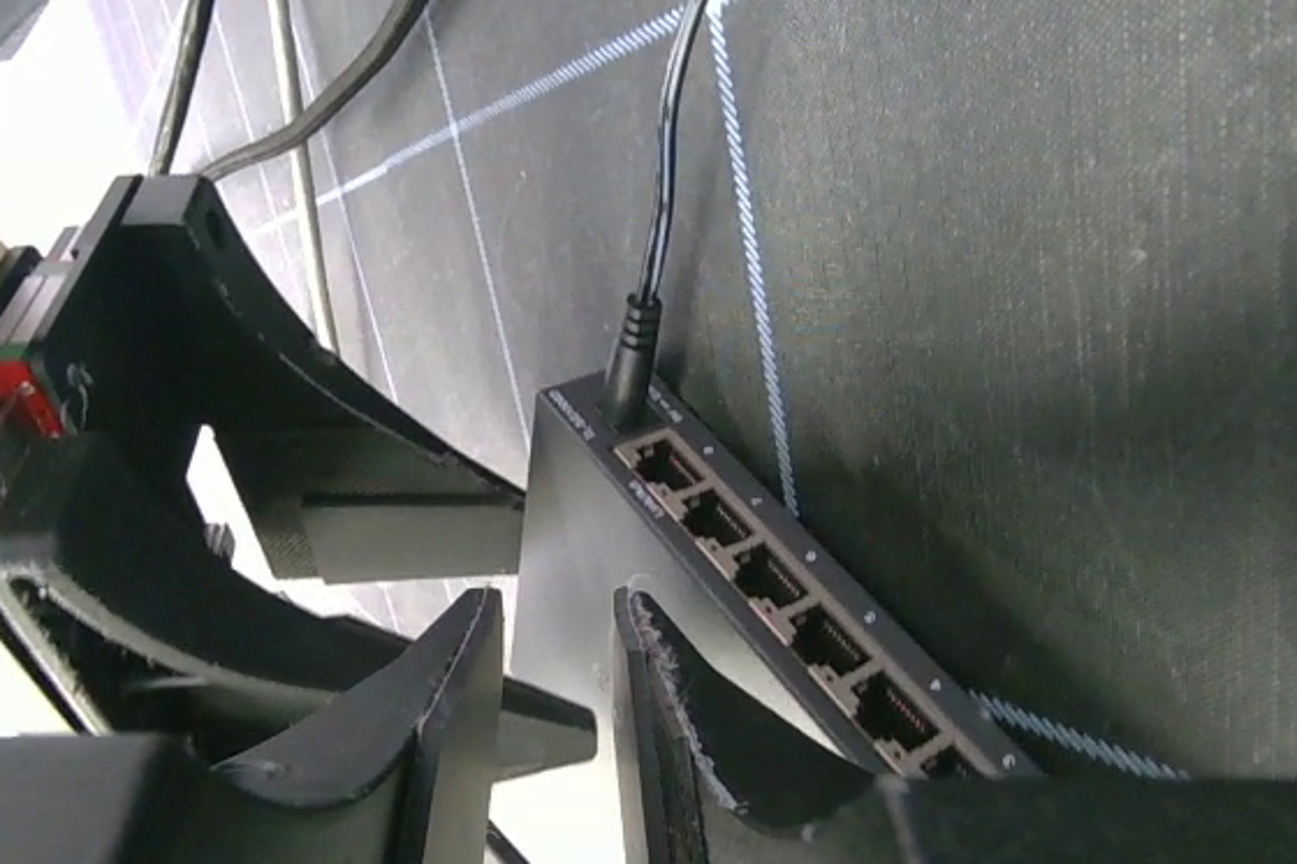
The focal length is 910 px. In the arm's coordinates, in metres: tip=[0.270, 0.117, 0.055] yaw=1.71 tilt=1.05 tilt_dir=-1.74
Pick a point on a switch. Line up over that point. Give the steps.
Switch: at (591, 520)
Where the gripper would land: (656, 564)
Error right in the image: about -0.021 m
Error up in the image: about -0.003 m
Image right, in the arm's axes = (cos(yaw), sin(yaw)) = (cos(1.71), sin(1.71)) = (-0.139, 0.990)
Image up, in the arm's axes = (-sin(yaw), cos(yaw)) = (-0.990, -0.139)
Move = error right * image right + error up * image up = -0.021 * (-0.139, 0.990) + (-0.003) * (-0.990, -0.139) = (0.006, -0.020) m
New position = tip + move = (0.270, 0.117) + (0.006, -0.020) = (0.276, 0.097) m
Length of the move = sqrt(0.006^2 + (-0.020)^2) = 0.021 m
Lined up before moving (within 0.02 m)? 0.021 >= 0.02, so no
